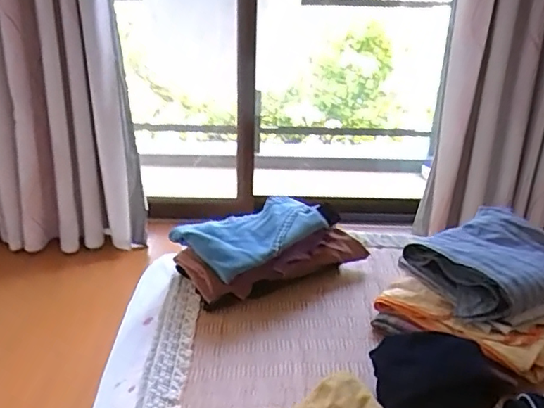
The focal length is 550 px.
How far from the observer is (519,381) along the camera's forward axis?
755 millimetres

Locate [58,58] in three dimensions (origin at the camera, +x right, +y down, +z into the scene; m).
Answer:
(-0.780, -0.532, 1.990)

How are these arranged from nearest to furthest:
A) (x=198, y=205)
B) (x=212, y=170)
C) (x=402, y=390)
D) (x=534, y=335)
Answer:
(x=402, y=390)
(x=534, y=335)
(x=198, y=205)
(x=212, y=170)

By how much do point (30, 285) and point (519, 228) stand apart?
1.807 m

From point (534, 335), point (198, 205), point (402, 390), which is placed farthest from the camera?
point (198, 205)

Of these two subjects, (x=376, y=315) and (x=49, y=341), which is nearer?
(x=376, y=315)

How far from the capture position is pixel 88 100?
205.9 cm

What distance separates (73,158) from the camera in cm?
211.4

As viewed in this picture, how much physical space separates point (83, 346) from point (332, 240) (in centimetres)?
135.1

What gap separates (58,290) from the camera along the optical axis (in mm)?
2118

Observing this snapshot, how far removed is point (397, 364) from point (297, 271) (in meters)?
0.310

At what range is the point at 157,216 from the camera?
229.3 cm

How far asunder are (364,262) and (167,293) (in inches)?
14.78

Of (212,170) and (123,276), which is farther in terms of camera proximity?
(212,170)

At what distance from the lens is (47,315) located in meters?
2.076

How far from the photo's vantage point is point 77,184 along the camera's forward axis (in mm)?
2155

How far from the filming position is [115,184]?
2.143 metres

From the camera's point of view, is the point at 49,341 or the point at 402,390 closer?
the point at 402,390

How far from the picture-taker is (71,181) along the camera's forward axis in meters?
2.158

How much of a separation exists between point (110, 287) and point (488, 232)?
4.925 feet

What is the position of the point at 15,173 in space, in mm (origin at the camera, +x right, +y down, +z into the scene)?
(-1002, -119, 2128)

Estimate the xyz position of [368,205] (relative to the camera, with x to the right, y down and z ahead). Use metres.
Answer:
(0.462, 0.009, 2.645)

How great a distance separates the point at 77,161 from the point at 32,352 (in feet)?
2.414
